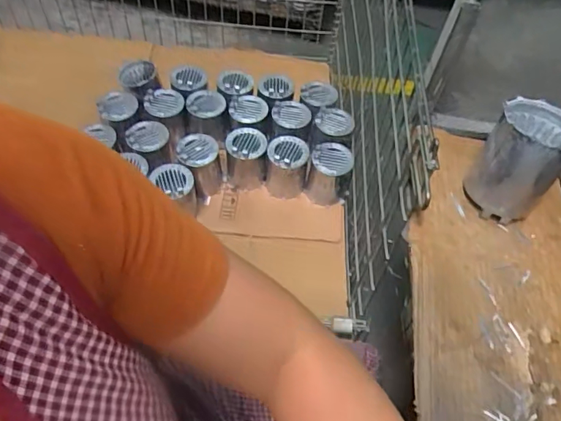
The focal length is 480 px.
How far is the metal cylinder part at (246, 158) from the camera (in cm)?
108.6
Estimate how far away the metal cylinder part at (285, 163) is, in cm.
107.2
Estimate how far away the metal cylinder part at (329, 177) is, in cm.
106.0
